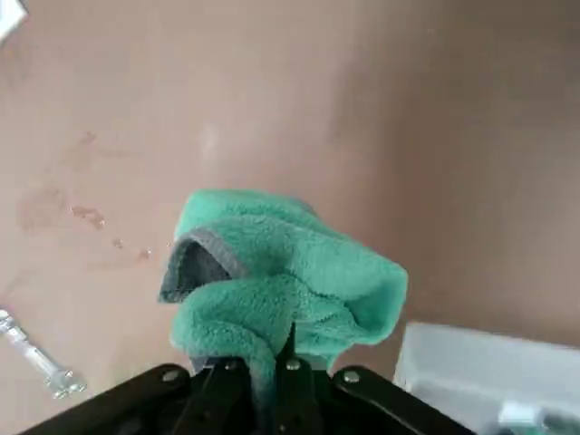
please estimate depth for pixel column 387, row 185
348 mm or so.

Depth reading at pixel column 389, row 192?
Maybe 351 mm.

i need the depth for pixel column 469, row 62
Estimated at 291 mm.

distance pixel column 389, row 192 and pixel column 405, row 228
~43 mm

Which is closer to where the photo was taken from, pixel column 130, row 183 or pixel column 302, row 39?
That would be pixel column 302, row 39.

